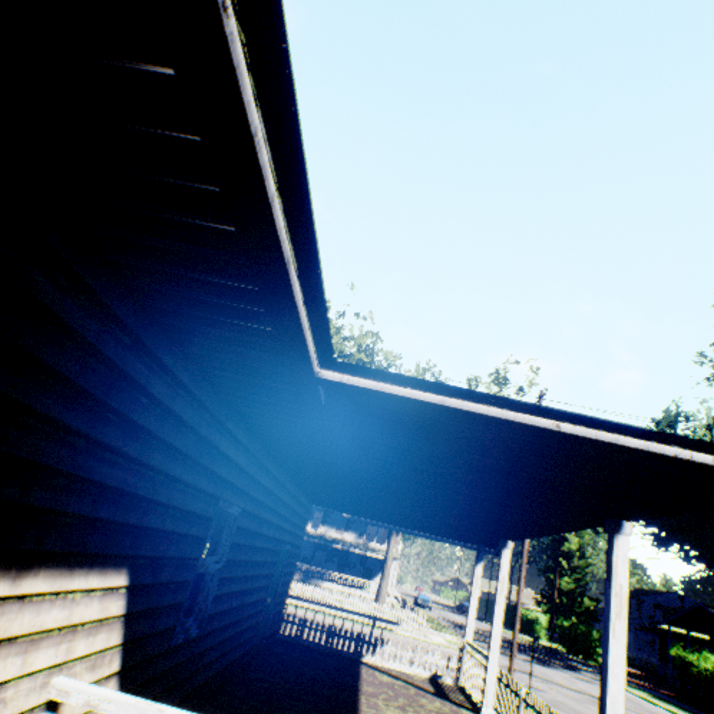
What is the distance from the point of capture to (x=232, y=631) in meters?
7.17

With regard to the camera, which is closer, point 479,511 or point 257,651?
point 479,511

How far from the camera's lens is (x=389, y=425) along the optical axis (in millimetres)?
4290

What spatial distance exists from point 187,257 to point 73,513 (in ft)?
5.89

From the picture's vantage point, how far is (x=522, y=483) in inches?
200

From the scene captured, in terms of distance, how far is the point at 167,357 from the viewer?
363 centimetres

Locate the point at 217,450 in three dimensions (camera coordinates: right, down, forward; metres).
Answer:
(-1.53, 1.05, 5.02)

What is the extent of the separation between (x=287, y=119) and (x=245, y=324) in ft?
5.61

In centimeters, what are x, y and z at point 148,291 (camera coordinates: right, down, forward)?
(-131, -40, 298)

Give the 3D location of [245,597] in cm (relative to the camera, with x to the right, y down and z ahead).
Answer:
(-188, 410, 755)

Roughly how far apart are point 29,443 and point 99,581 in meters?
1.46

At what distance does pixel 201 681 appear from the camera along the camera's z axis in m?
6.07

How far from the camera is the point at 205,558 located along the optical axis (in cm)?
2934

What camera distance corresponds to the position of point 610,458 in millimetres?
3647

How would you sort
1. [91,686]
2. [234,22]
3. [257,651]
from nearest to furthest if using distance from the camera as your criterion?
[234,22] → [91,686] → [257,651]

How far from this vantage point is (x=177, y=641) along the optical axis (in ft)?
16.1

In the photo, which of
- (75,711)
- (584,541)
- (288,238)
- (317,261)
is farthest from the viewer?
(584,541)

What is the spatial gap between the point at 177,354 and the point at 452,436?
2476mm

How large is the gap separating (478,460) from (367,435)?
1.18 metres

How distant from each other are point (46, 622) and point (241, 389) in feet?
7.38

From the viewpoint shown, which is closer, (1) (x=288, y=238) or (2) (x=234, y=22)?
(2) (x=234, y=22)

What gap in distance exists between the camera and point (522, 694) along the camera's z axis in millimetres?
11051

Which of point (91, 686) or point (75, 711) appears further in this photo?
point (75, 711)
